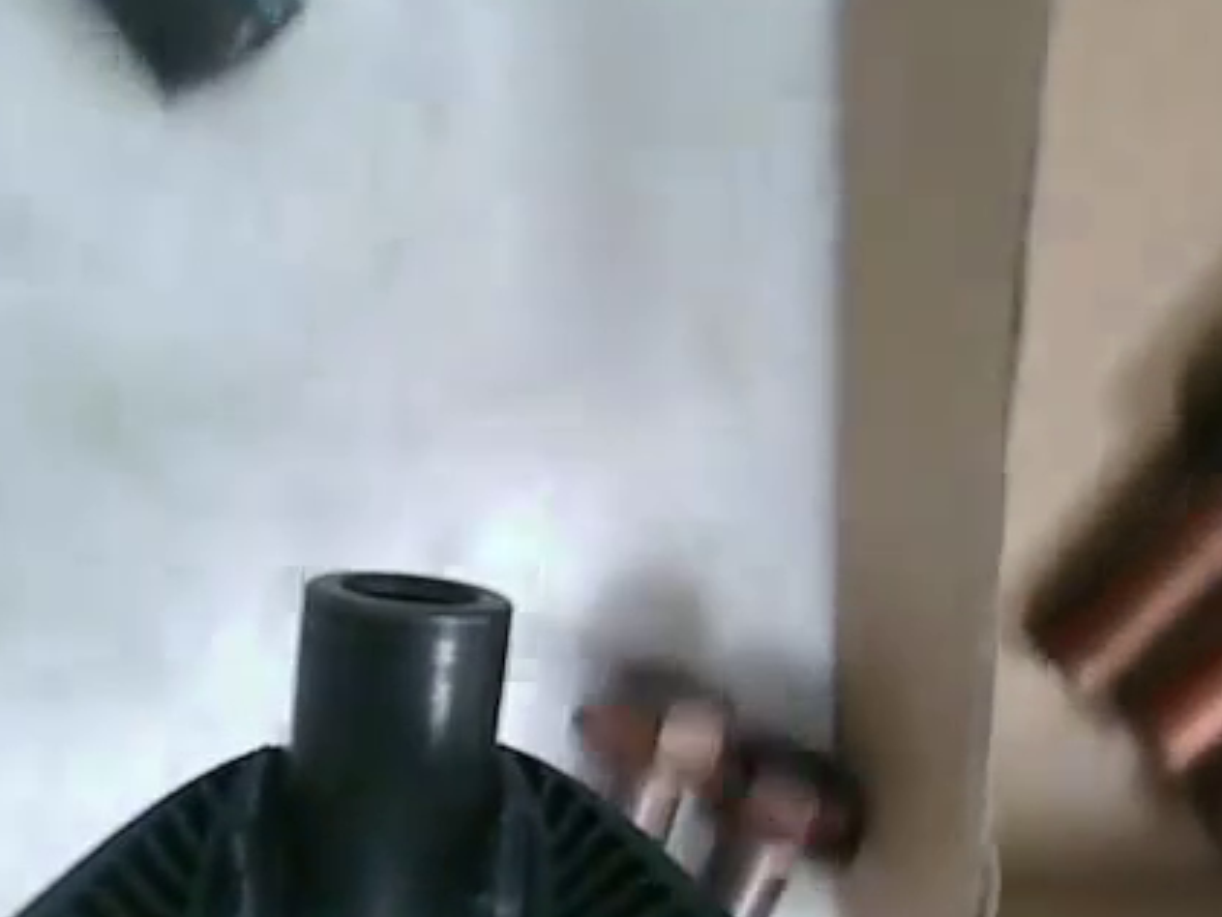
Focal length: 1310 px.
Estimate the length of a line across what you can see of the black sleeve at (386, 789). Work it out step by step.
Actual size ≈ 2.2 cm
Opposite edges: (271, 784), (500, 794)
Size in pixels = √((500 − 271)² + (794 − 784)²) = 229 px
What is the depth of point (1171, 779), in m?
0.17
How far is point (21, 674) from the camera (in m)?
0.15
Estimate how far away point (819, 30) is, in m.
0.14
